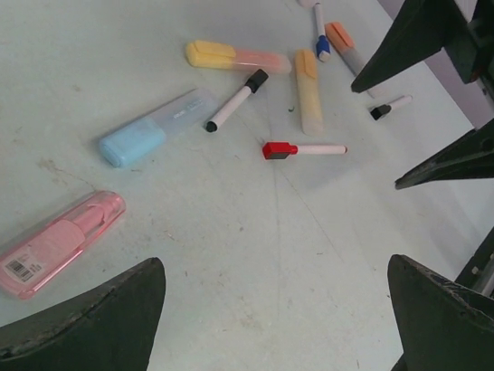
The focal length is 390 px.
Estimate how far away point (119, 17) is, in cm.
34.0
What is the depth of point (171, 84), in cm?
33.7
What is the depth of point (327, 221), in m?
0.365
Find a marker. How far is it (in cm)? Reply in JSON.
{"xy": [278, 149], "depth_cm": 35.4}
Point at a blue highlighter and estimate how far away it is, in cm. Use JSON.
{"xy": [145, 133], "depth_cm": 28.1}
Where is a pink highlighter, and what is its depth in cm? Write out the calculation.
Location: (22, 271)
Endpoints: (0, 286), (124, 203)
Size in the image = sqrt((124 - 0)^2 + (286 - 203)^2) = 149 px
Real size: about 8.3 cm
Depth = focal length * real size / size in the image = 390 * 8.3 / 149 = 21.7 cm
